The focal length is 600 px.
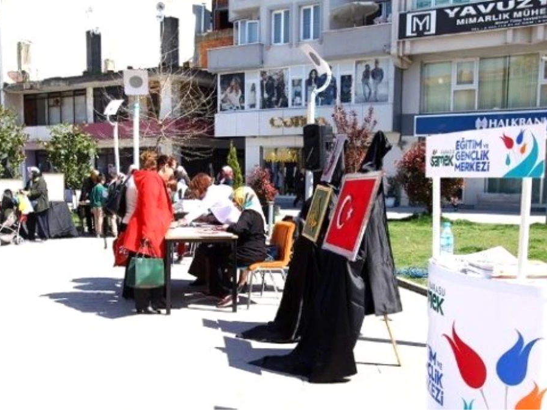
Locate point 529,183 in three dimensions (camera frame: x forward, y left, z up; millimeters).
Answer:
(2796, -1185, 101)

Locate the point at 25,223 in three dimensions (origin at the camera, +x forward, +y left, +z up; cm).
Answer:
(1400, 584, -43)

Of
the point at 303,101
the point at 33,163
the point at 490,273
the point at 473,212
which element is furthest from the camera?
the point at 33,163

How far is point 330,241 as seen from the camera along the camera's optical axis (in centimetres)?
500

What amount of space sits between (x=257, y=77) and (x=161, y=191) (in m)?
24.1

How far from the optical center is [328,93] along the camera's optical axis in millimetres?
28230

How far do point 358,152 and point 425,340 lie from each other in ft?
41.9

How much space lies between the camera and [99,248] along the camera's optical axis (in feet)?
40.9

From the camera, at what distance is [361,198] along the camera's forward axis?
15.6 feet

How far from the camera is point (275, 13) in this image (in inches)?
1172

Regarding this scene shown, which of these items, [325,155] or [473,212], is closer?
[325,155]

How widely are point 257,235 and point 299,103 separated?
73.4 ft

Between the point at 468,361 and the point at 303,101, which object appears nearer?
the point at 468,361

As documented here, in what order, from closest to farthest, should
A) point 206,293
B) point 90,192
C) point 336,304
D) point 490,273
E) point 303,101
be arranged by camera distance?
point 490,273 → point 336,304 → point 206,293 → point 90,192 → point 303,101

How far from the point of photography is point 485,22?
2324cm

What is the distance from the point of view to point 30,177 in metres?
14.1

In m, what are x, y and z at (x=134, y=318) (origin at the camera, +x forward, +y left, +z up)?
(6.64, 1.54, -1.26)

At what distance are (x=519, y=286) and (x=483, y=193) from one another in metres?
23.8

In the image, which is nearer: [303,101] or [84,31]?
[303,101]

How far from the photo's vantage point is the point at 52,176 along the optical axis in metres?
15.4

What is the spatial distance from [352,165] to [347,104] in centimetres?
1437

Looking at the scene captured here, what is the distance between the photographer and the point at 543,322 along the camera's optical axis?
8.74 ft

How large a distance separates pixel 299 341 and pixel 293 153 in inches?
983
